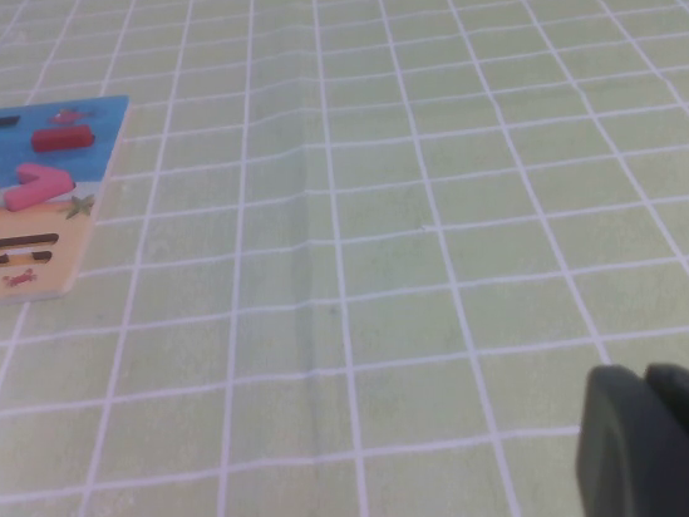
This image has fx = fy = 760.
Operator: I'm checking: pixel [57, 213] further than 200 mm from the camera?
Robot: yes
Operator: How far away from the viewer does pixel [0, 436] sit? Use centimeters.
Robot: Around 28.0 cm.
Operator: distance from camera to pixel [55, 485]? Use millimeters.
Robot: 261 mm from the camera.
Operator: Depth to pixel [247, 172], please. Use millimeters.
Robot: It's about 393 mm away.
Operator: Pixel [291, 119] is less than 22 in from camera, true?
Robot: yes
